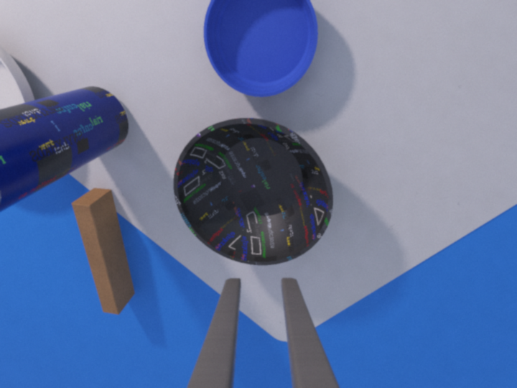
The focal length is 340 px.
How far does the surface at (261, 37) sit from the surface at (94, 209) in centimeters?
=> 20.3
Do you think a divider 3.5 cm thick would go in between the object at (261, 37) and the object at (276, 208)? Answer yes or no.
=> no
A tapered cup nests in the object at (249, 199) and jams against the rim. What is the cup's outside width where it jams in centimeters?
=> 11.2
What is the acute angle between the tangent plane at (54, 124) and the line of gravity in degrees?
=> 0
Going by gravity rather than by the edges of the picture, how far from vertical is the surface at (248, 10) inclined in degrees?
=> 90
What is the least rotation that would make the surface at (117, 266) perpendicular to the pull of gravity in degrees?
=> 90
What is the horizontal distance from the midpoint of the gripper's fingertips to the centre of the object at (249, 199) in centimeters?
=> 3.5
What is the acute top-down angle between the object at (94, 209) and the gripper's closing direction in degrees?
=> 90
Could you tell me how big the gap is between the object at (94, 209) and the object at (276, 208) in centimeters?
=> 9.0
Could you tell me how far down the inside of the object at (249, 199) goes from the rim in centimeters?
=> 3.7
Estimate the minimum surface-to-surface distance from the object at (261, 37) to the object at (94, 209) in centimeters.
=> 16.1
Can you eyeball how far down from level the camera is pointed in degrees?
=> 61
